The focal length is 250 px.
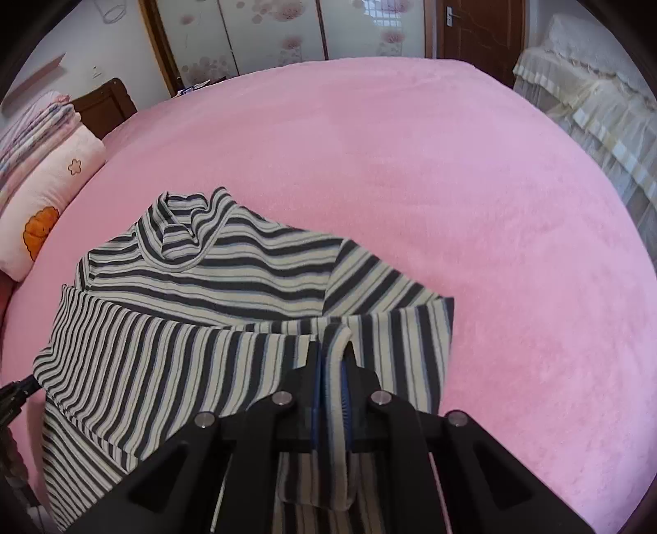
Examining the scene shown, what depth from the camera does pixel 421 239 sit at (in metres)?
0.190

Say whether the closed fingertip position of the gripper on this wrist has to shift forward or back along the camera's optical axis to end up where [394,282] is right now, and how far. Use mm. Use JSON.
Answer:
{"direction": "forward", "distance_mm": 39}

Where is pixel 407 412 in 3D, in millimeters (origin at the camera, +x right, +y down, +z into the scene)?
(24, 39, 65)

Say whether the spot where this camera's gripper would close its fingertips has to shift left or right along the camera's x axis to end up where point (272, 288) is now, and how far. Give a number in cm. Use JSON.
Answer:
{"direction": "left", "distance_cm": 4.2}

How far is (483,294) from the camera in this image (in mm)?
156

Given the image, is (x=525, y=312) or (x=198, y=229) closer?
(x=525, y=312)

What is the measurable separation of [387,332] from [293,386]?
8.5 centimetres

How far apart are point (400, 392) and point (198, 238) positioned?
0.209 meters

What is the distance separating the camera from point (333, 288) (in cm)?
17.0

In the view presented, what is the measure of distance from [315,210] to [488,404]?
20.9 centimetres

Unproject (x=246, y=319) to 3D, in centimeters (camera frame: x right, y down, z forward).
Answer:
(-5.9, 2.7, 17.1)

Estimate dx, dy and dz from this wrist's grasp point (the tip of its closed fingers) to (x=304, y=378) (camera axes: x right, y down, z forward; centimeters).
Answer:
(-1.0, -0.3, -4.6)

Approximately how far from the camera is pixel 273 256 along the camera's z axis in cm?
19.1

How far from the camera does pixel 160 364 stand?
0.145 m

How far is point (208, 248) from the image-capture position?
7.93 inches

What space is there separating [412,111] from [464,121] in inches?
3.59

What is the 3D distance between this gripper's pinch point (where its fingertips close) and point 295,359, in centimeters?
2.1

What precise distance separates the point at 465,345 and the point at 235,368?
144 millimetres

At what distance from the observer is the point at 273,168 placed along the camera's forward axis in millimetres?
281

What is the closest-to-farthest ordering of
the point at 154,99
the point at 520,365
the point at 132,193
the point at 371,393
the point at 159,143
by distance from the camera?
1. the point at 371,393
2. the point at 520,365
3. the point at 132,193
4. the point at 159,143
5. the point at 154,99

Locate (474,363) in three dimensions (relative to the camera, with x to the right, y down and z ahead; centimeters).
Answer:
(9.1, 5.2, 13.3)

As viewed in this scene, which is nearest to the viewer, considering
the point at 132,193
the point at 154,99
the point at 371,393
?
the point at 371,393

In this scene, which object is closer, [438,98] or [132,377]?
[132,377]

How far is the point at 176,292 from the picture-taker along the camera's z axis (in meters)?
0.190

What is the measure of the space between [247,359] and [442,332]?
0.395 feet

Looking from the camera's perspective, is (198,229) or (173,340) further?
(198,229)

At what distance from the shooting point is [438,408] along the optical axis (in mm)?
119
